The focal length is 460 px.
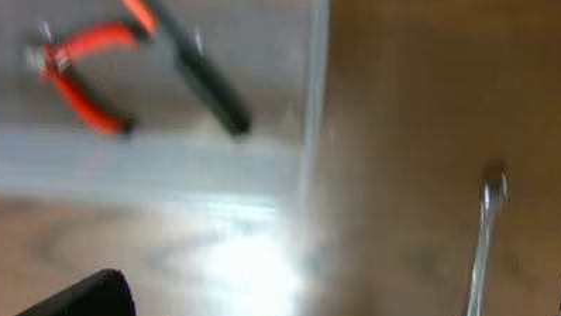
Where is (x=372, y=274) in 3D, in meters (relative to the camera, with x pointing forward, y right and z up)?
(0.397, 0.081, -0.102)

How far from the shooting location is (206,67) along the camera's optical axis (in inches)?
14.39

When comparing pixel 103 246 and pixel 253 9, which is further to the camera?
pixel 103 246

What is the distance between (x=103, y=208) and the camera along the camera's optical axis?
1.357ft

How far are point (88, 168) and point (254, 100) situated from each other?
0.503ft

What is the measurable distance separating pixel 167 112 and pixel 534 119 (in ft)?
0.966

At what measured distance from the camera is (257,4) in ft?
1.137

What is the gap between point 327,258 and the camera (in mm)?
399

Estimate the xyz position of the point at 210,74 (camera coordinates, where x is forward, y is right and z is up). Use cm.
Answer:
(36.7, -5.4, 6.6)

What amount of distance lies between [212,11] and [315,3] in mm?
79

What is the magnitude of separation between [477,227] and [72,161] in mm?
344

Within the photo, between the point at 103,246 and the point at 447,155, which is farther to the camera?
the point at 103,246

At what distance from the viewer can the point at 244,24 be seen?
1.155 ft

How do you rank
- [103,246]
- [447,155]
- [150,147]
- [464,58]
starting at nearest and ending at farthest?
[464,58]
[447,155]
[150,147]
[103,246]

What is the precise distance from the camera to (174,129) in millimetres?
384

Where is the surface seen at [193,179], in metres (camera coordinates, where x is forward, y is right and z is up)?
(0.394, -0.071, -0.018)

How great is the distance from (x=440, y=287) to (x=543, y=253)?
9.3 cm

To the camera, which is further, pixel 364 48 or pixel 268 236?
pixel 268 236

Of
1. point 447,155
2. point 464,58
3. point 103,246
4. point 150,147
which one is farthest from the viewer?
point 103,246

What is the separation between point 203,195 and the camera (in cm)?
39.7

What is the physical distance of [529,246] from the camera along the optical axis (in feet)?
1.214

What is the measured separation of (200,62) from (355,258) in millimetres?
208

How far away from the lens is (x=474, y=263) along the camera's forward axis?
1.250ft
